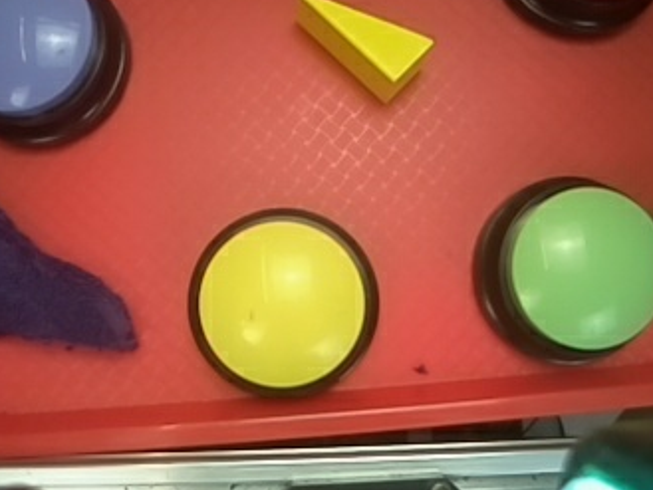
Find the distance between the spot at (203,44) and the camera. [cm]
=> Approximately 32.7 centimeters.
Tell me how far into the scene the spot at (255,229) sits, measured from the camera. [cm]
=> Roughly 28.6 centimeters.
How far would I have to move to get from the spot at (268,272) to the spot at (131,381) in a straight line, in cm?
=> Approximately 9.0 centimeters.
